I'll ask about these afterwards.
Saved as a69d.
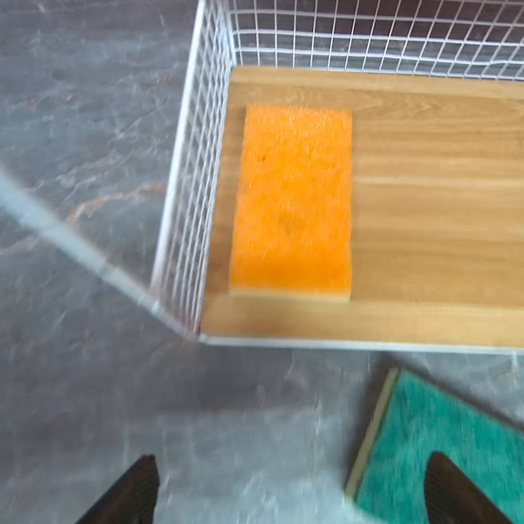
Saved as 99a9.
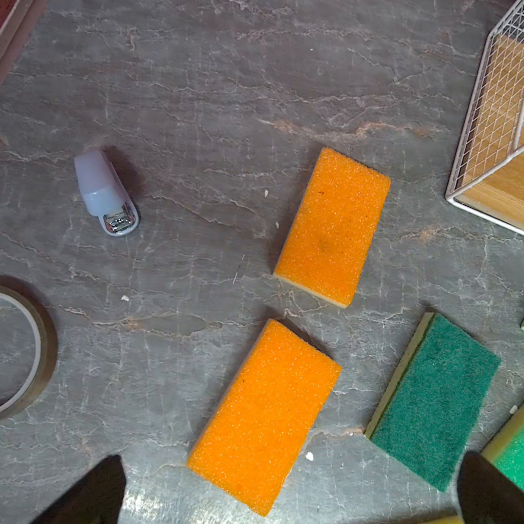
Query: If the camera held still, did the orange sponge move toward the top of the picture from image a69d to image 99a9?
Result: no
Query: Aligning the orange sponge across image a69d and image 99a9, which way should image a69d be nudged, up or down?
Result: down
